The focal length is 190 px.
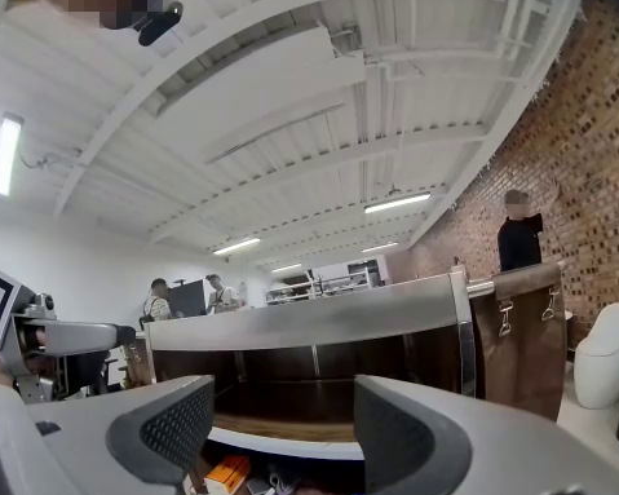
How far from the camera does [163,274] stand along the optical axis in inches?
129.65

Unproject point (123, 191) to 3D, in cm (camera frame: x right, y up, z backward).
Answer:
(-255.0, 89.2, -202.7)

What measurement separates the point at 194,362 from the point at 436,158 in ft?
13.14

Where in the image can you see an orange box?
[226, 476]

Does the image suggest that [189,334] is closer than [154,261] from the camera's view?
Yes

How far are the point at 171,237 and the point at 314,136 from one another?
3385mm

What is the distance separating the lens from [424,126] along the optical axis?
7.633ft

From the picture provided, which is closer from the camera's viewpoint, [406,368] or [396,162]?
[406,368]

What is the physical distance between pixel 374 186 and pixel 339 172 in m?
0.94

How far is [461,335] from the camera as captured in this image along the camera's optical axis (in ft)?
0.82

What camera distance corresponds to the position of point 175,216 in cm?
302.2

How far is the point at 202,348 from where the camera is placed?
1.137ft

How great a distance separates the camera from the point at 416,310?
27.3cm

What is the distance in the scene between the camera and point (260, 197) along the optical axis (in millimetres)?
3263

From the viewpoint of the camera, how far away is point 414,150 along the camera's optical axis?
275.3cm

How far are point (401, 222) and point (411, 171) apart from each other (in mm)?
1796

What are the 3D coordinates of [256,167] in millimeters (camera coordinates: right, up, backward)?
(-694, 1106, -2548)
